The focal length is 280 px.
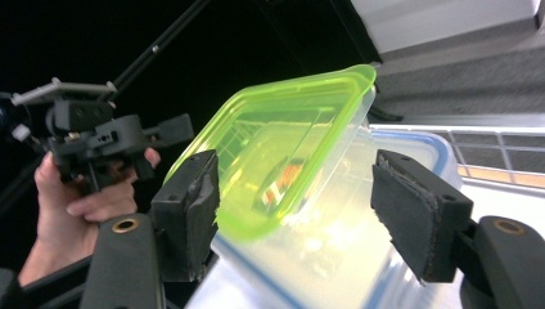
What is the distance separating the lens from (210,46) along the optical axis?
126.2 centimetres

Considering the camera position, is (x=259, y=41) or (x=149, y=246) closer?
(x=149, y=246)

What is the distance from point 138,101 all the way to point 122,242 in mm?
1194

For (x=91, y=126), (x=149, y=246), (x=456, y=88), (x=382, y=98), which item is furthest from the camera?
(x=382, y=98)

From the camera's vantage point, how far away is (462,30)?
5.661 feet

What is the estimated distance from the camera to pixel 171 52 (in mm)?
1166

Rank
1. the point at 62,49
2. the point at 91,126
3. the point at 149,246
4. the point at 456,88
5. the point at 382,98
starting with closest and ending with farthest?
the point at 149,246 < the point at 91,126 < the point at 62,49 < the point at 456,88 < the point at 382,98

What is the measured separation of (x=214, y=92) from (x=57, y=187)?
1075mm

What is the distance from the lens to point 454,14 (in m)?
1.649

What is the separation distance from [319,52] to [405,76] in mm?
691

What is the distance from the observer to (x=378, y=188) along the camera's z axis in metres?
0.102

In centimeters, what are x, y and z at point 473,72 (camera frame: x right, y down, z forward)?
(109.0, -44.0, 149.8)

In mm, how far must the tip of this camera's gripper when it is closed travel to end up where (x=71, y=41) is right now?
1204

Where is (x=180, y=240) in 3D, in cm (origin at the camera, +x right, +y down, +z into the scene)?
(-2.3, 2.2, 7.1)

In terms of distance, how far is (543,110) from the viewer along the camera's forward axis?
3.802ft

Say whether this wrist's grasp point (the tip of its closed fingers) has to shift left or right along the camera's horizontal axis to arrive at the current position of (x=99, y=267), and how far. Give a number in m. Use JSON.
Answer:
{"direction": "left", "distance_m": 0.043}

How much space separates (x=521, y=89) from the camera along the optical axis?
1.274m

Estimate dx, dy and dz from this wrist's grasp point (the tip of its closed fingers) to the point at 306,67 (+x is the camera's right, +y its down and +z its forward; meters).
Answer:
(0.181, -0.483, 1.426)

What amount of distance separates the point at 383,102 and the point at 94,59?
1.566m

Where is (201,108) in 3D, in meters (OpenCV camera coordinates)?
(-0.324, -0.207, 1.279)

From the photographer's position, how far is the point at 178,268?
0.073m

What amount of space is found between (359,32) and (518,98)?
3.377 feet

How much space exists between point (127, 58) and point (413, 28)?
1.727 m

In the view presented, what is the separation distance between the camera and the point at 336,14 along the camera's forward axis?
131.9cm

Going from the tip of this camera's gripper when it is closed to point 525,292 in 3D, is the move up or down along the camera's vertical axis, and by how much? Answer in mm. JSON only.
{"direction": "down", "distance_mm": 17}

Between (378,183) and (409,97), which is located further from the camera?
(409,97)

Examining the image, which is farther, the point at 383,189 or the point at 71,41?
the point at 71,41
